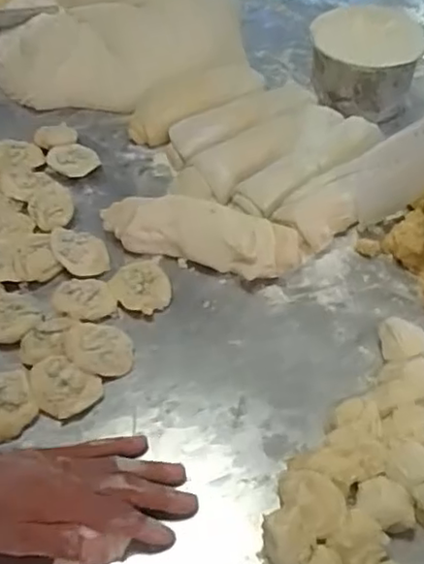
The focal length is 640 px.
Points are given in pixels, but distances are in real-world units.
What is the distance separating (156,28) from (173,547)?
706 mm

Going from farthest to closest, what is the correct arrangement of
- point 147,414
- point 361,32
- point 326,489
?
point 361,32 → point 147,414 → point 326,489

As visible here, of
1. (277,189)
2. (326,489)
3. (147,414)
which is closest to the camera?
(326,489)

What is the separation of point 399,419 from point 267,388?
0.126 m

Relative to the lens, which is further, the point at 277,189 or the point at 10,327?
the point at 277,189

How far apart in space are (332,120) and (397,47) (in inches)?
4.91

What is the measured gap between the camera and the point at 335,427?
54.4 cm

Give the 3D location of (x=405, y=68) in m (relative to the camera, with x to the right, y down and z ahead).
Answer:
(0.246, -0.272, 0.811)

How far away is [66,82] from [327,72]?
14.73 inches

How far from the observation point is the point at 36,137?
2.689ft

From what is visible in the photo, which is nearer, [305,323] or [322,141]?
[305,323]

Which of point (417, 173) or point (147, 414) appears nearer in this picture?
point (147, 414)

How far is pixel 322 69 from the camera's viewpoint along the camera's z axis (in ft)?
2.820

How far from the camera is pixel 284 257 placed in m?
0.655

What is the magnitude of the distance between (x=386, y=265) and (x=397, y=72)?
0.907 feet

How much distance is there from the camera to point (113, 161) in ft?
2.680

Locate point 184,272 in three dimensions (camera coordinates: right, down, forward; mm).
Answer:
(-29, -10, 701)

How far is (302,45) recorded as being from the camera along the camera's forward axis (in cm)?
98.4

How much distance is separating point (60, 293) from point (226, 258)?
17.2 cm

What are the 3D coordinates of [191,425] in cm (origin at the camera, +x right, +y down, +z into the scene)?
(-1.8, 12.9, 57.8)

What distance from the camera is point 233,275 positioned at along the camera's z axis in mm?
686

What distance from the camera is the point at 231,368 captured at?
2.035 feet

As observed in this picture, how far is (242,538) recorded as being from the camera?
0.510m
